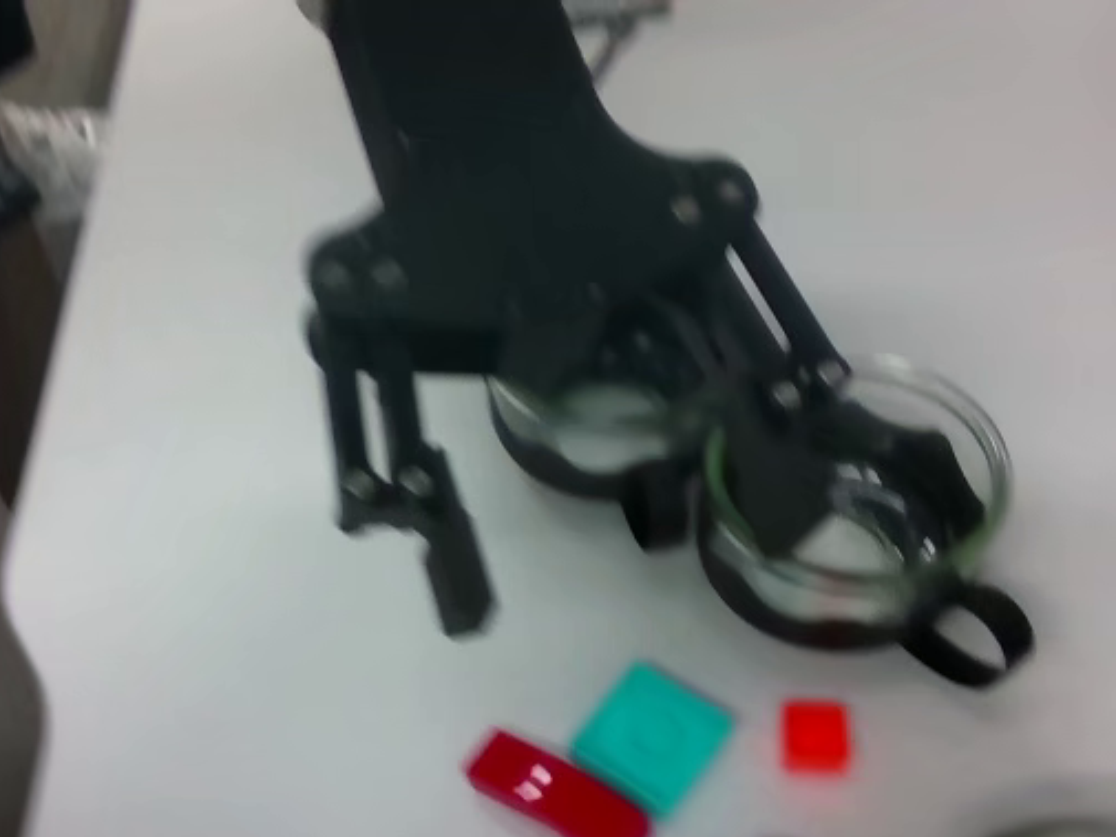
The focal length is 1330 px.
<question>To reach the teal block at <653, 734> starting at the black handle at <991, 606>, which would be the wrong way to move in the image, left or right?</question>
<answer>right</answer>
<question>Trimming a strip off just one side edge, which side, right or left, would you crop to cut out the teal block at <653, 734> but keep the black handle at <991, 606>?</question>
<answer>left</answer>
